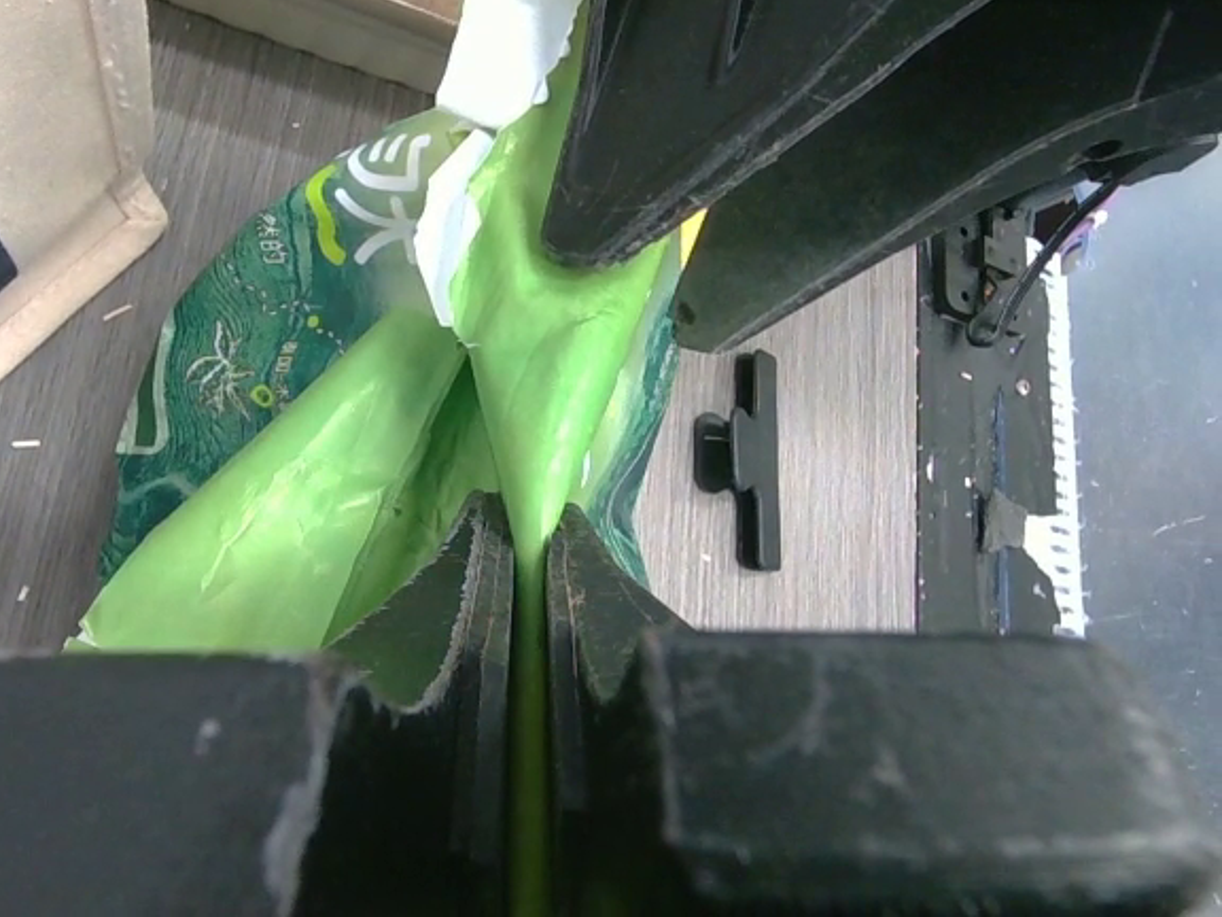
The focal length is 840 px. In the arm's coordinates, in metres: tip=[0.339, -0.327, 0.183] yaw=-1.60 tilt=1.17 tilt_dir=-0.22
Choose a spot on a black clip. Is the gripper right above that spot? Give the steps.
Black clip: pixel (735, 451)
Spot straight below the gripper: (343, 569)
Error right in the image ≈ 0.162 m
Error up in the image ≈ 0.053 m
Image right, in the arm's axes = (cos(yaw), sin(yaw)) = (cos(-1.60), sin(-1.60)) = (-0.029, -1.000)
Image up, in the arm's axes = (-sin(yaw), cos(yaw)) = (1.000, -0.029)
Move = error right * image right + error up * image up = 0.162 * (-0.029, -1.000) + 0.053 * (1.000, -0.029) = (0.048, -0.164) m
Target = tip + move = (0.339, -0.327) + (0.048, -0.164) = (0.387, -0.491) m
Length of the move = sqrt(0.048^2 + (-0.164)^2) = 0.171 m
Lined up (within 0.02 m)? 0.171 >= 0.02, so no
